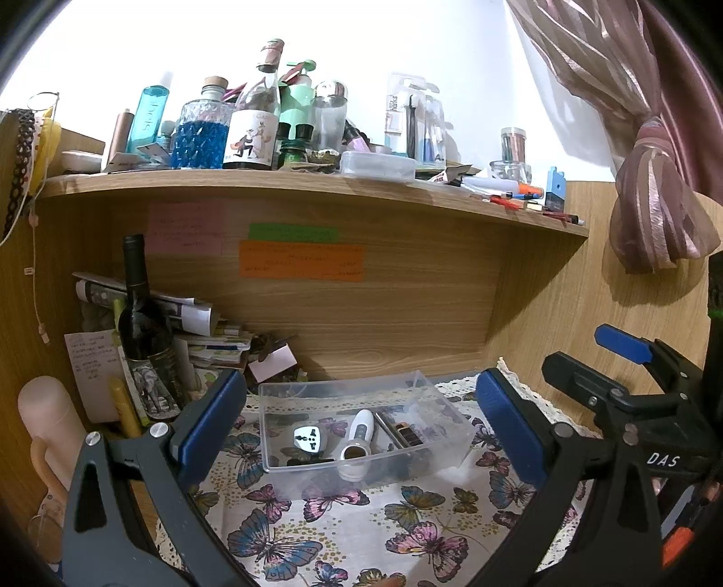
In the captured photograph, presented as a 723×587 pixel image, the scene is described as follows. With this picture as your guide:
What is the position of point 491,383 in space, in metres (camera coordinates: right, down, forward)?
(0.050, 0.035, 0.094)

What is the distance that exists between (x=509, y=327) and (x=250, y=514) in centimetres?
56.4

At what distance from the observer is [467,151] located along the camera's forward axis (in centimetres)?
49.2

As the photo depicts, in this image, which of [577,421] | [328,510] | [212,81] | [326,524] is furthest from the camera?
[577,421]

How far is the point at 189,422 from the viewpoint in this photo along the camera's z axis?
68 millimetres

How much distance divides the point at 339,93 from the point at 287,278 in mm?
298

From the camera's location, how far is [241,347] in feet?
1.178

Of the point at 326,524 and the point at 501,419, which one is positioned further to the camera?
the point at 326,524

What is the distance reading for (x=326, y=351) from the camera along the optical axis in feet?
1.652

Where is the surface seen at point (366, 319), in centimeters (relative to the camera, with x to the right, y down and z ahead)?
(0.8, 5.1, 50.9)

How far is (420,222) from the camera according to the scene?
0.486m

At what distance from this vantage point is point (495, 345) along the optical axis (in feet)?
1.852

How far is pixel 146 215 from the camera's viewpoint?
13.66 inches

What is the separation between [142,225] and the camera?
34.9 centimetres

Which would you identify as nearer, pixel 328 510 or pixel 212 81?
pixel 212 81

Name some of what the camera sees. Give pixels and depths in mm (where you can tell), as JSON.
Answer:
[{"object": "white travel adapter", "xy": [309, 437], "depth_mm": 319}, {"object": "clear plastic bin", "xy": [445, 444]}, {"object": "pink cup", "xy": [49, 420]}, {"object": "curtain", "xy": [650, 136]}, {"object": "dark wine bottle", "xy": [145, 324], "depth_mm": 238}, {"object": "butterfly-print cloth", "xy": [352, 528], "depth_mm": 220}]

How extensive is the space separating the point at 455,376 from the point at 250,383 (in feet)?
1.309

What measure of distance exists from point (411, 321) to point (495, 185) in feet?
1.009
